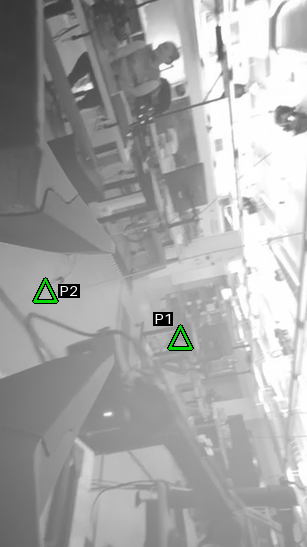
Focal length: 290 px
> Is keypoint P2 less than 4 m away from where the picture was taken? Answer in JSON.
{"value": true}
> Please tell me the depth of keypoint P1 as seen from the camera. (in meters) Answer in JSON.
{"value_m": 4.98}
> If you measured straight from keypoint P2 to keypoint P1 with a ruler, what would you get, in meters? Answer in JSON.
{"value_m": 3.09}
